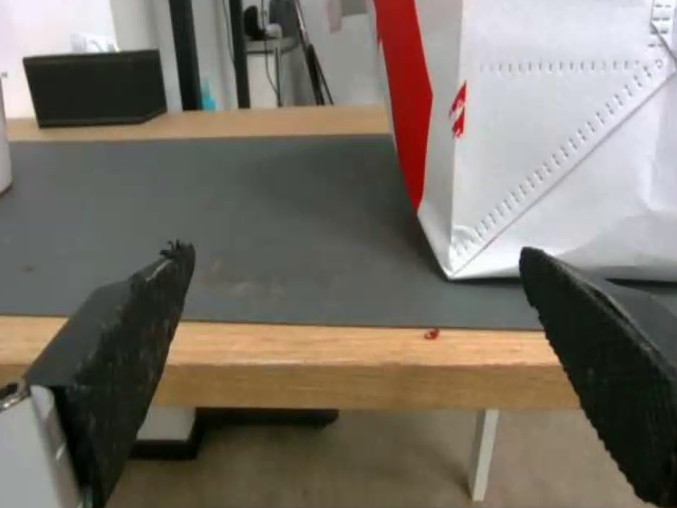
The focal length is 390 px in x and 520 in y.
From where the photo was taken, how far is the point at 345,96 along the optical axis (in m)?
2.98

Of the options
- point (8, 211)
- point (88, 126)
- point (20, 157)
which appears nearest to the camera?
point (8, 211)

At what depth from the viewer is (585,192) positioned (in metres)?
0.23

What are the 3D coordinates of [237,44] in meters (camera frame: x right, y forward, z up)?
(-0.373, 1.427, 0.578)

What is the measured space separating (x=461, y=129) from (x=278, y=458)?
1.08 m

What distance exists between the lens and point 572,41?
208 millimetres

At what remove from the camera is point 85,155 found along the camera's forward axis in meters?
0.55

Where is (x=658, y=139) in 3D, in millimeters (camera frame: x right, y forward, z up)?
(172, 214, 46)

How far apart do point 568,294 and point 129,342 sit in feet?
0.36

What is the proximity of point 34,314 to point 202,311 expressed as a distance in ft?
0.38

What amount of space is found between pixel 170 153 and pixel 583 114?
0.49 m

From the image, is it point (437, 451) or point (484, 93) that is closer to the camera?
point (484, 93)

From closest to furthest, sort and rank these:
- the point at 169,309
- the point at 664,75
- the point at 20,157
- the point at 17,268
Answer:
the point at 169,309, the point at 664,75, the point at 17,268, the point at 20,157

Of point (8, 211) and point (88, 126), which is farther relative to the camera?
point (88, 126)

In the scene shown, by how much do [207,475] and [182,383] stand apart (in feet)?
3.36

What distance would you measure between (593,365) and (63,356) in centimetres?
11.7

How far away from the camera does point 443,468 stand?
1120 mm

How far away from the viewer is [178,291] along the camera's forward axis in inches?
4.43

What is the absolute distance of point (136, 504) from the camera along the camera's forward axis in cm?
104.5

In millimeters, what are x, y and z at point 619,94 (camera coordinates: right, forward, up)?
(149, 211, 64)

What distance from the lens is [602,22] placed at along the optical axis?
203 mm

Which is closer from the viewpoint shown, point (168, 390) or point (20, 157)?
point (168, 390)

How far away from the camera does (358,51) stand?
2.90m
